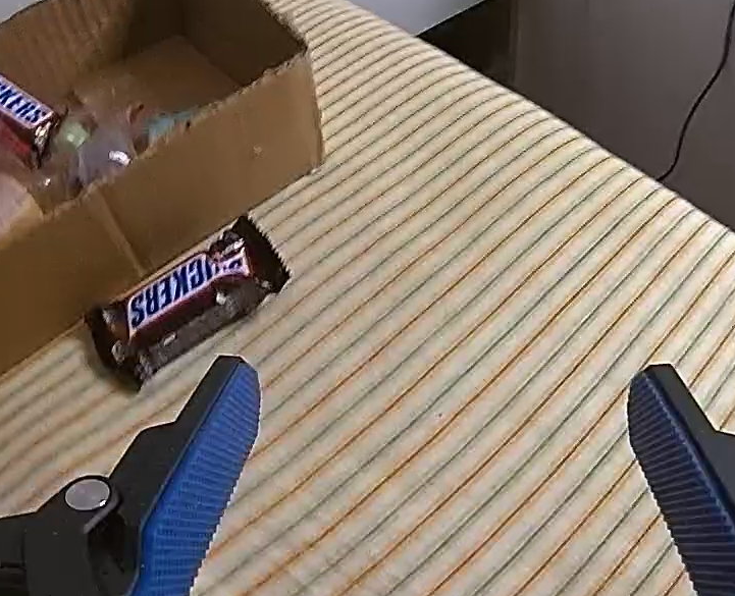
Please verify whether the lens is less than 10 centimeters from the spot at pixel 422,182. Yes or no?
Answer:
no
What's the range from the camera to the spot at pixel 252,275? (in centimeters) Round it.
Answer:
24 centimeters
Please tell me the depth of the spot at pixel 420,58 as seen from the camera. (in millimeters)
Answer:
318 millimeters
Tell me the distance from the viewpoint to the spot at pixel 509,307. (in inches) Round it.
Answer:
9 inches
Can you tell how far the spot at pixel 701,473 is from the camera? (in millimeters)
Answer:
78 millimeters
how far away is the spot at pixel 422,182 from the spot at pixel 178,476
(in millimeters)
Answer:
209 millimeters
